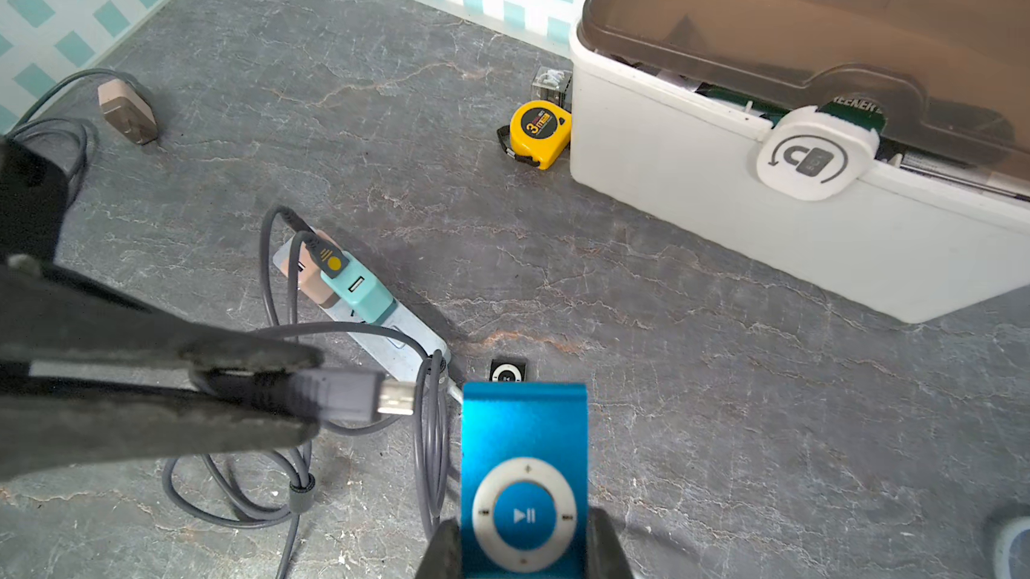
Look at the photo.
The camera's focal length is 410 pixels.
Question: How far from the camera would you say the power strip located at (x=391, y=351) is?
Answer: roughly 32.0 centimetres

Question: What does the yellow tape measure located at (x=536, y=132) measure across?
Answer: roughly 5.8 centimetres

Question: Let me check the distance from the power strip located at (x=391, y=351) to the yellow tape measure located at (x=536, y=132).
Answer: roughly 23.0 centimetres

